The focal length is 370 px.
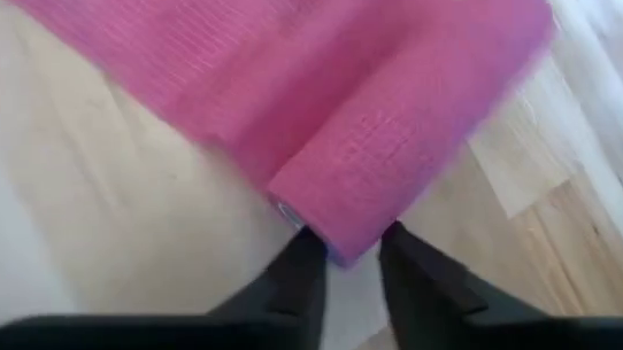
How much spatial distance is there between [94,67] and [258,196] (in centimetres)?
5.9

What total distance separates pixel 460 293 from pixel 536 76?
0.12 metres

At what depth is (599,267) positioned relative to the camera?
0.14 m

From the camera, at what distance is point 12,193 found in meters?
0.10

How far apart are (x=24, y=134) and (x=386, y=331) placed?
11.7 centimetres

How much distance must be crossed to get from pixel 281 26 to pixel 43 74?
0.07 m

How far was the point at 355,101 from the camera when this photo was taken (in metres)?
0.10

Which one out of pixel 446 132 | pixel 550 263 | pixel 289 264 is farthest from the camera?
pixel 550 263

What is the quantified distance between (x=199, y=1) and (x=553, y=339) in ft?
0.39

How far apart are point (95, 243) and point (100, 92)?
0.04 metres

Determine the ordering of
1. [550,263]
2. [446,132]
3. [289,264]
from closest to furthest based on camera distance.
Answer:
[289,264] < [446,132] < [550,263]

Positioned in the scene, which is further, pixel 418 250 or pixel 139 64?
pixel 139 64

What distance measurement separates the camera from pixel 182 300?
103 millimetres

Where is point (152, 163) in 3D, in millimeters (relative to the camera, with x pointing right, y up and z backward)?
(-45, 3, -106)

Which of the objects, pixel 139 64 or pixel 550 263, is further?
pixel 550 263

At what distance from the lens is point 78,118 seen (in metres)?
0.10

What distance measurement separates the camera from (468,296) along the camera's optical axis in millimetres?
61

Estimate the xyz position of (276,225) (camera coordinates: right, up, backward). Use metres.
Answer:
(-0.010, -0.015, -0.110)

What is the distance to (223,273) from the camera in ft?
0.35

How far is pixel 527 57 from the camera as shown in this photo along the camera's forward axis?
0.334 feet

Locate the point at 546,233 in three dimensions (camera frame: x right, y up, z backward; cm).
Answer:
(8.6, -2.1, -13.3)

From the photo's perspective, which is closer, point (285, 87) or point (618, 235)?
point (285, 87)

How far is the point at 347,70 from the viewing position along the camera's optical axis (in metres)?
0.11
